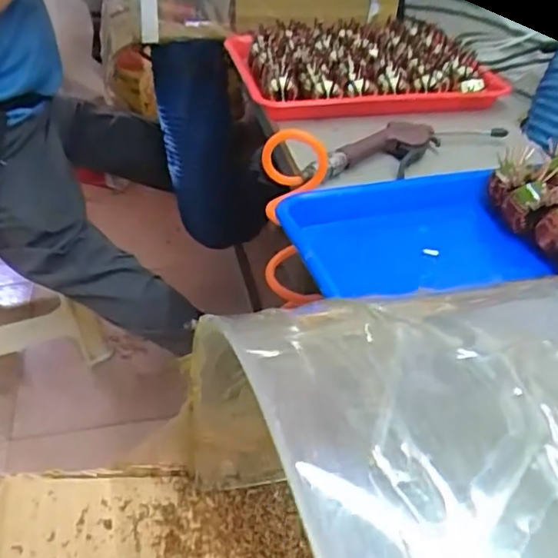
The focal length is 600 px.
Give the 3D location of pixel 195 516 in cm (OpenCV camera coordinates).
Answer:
(-4.2, 12.0, 30.0)

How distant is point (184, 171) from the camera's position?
1.142 metres

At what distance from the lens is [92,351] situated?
1322 mm

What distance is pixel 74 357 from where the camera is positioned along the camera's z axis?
4.315 feet

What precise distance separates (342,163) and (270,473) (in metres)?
0.372

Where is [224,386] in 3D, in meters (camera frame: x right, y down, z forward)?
(-0.022, 0.043, 0.239)

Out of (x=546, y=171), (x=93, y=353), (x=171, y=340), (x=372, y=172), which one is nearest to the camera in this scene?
(x=546, y=171)

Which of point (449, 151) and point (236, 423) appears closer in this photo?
point (236, 423)

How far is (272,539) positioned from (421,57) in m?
0.712

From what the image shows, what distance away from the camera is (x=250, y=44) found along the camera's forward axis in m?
0.839

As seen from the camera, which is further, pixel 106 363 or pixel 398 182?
pixel 106 363

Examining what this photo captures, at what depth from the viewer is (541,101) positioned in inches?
30.01

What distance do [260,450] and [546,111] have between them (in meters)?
0.662

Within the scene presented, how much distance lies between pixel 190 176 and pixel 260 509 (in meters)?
0.919

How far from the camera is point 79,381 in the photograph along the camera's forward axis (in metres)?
1.334

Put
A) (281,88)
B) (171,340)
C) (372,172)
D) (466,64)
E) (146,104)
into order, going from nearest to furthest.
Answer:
(372,172) → (281,88) → (466,64) → (171,340) → (146,104)

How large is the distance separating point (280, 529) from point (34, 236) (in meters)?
0.771

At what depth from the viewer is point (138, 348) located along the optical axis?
134.3 cm

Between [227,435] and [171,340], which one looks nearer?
[227,435]

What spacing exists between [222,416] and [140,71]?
5.890 ft

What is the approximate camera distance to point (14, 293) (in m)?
1.470

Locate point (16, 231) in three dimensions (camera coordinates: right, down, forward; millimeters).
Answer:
(-414, -75, 938)

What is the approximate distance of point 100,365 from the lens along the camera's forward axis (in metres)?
1.330
